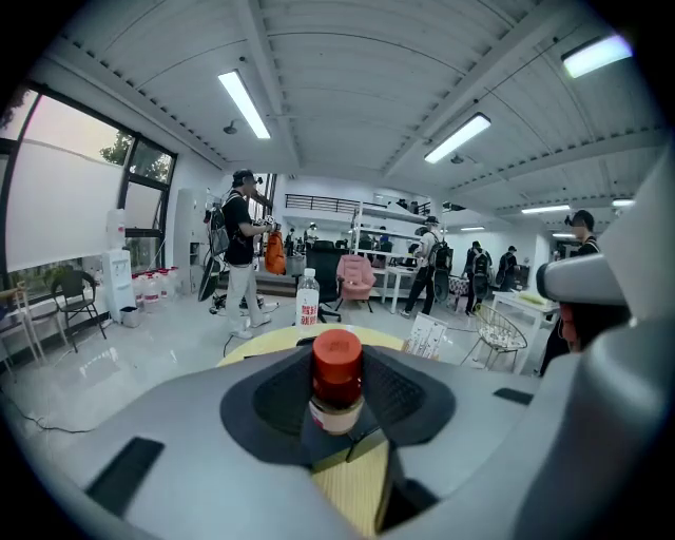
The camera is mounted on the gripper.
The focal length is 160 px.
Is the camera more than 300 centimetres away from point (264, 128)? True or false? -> false
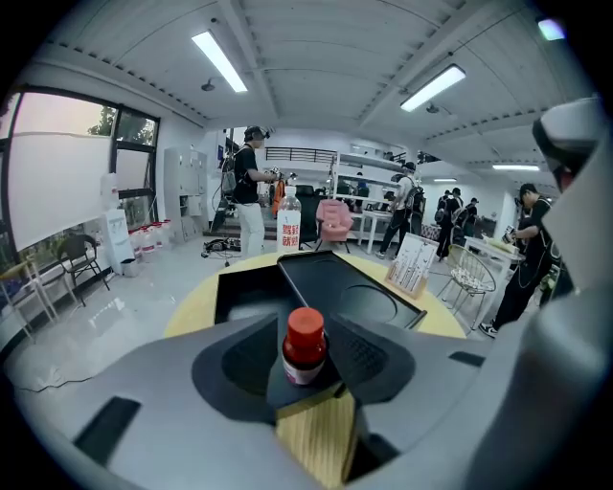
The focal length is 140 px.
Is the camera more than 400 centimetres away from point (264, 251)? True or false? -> false
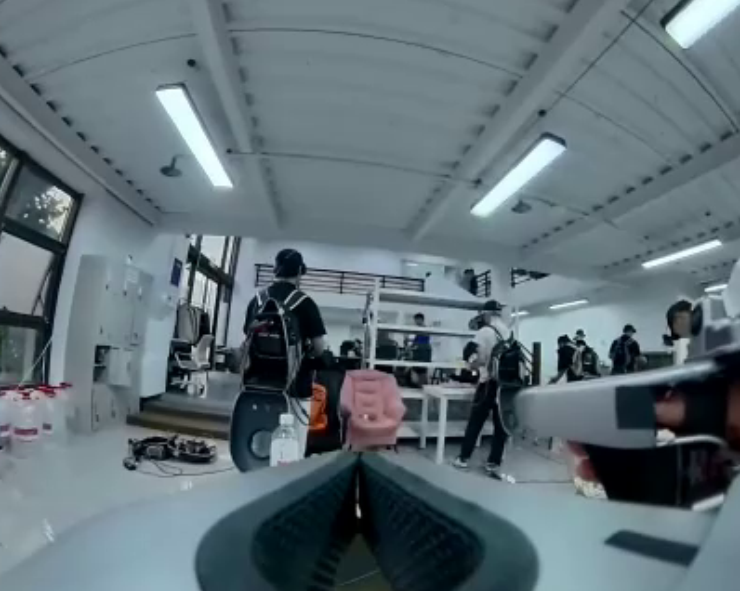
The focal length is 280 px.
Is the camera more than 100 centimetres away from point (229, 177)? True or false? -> true
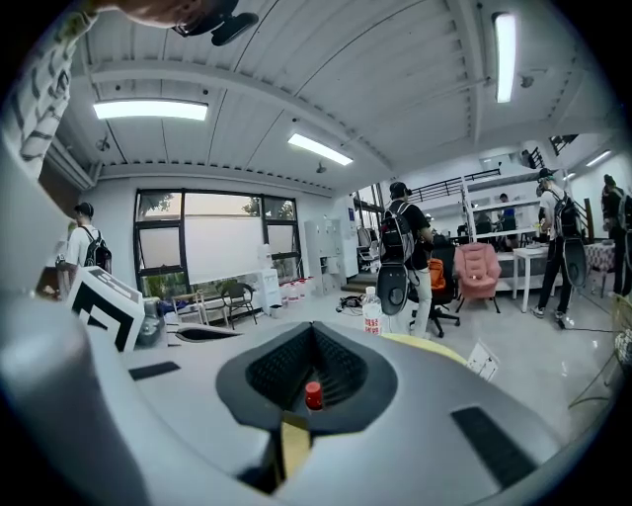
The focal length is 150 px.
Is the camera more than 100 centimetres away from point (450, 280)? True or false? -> true
